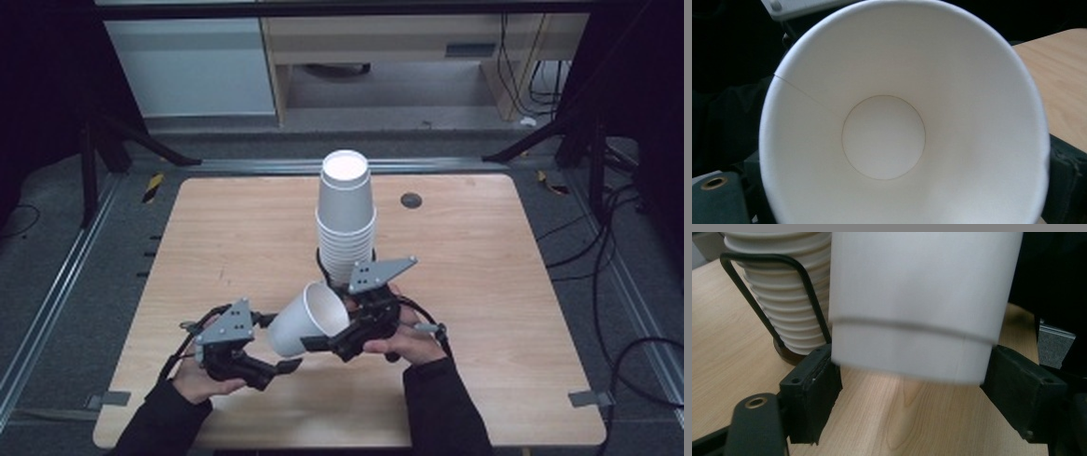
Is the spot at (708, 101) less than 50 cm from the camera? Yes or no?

yes

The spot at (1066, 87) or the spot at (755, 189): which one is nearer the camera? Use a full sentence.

Looking at the spot at (1066, 87) and the spot at (755, 189), the camera sits closer to the spot at (755, 189).

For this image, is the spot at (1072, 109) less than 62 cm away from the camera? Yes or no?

yes

